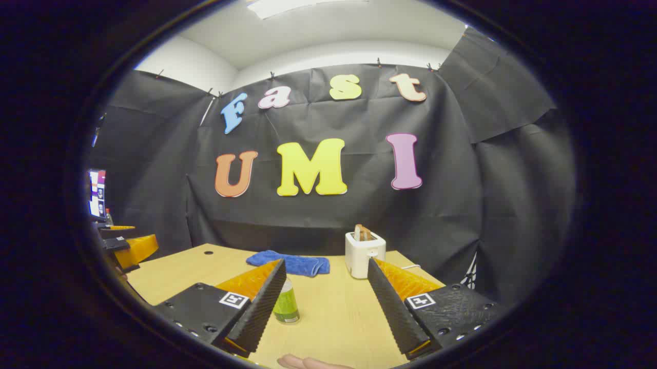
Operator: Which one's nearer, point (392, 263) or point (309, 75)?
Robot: Point (392, 263)
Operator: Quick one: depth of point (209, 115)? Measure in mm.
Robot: ~1053 mm
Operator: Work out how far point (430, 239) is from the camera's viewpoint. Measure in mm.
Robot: ~659 mm
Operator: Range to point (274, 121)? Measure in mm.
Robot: ~905 mm
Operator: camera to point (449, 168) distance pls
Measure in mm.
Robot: ~640 mm
